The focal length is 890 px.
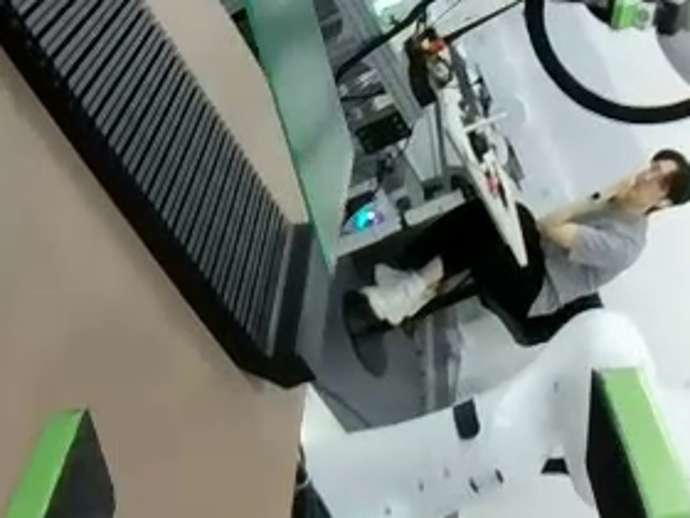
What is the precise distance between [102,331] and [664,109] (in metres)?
0.522

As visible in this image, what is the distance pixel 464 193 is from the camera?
2857 mm

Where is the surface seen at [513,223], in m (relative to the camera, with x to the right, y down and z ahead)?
(0.532, -0.106, 2.784)

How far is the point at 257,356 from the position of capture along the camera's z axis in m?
0.654

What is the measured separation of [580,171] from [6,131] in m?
2.228

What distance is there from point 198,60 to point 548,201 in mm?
1927

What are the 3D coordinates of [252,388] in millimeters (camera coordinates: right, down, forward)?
(-69, 99, 674)

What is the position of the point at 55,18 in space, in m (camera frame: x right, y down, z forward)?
(-0.189, -0.156, 0.548)

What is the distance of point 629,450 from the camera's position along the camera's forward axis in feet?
0.401

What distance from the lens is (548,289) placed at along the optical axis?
3.380m

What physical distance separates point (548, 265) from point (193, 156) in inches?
107.31

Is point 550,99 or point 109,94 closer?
point 109,94

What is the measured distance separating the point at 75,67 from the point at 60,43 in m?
0.019

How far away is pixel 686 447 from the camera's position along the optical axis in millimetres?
855

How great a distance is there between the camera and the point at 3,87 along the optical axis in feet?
1.653

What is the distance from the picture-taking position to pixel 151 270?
1.956 ft

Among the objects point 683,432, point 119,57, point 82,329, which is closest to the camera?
point 82,329

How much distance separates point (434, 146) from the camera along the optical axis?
2.772m

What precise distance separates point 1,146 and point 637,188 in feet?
9.068

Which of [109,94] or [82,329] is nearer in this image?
[82,329]

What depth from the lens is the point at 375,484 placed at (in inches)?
37.27

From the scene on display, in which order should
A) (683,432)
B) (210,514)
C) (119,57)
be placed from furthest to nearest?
(683,432) → (119,57) → (210,514)
